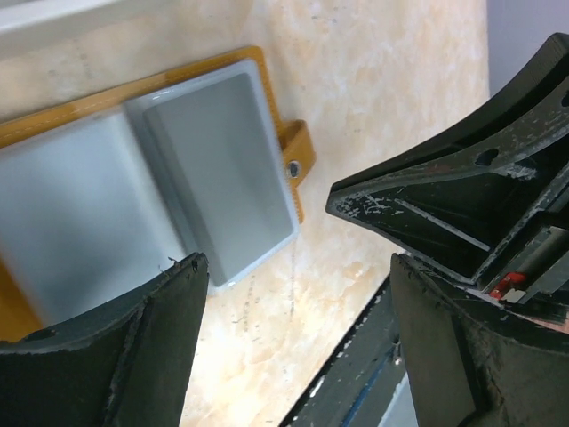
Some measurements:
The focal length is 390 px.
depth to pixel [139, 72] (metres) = 0.155
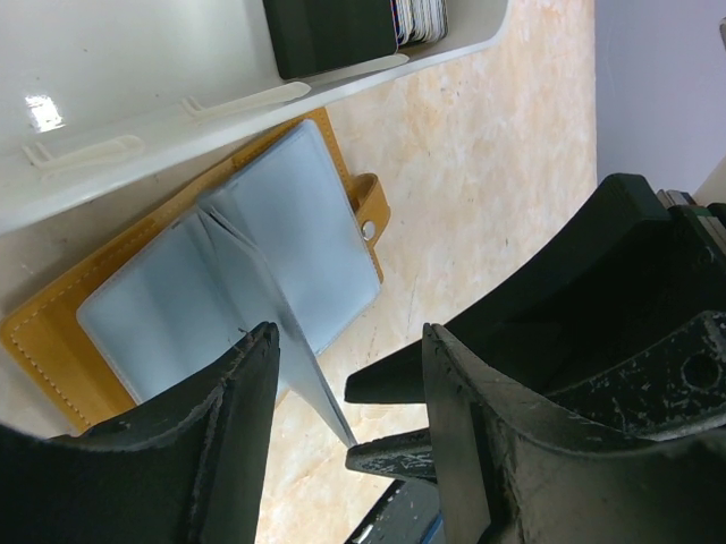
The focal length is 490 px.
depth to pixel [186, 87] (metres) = 0.173
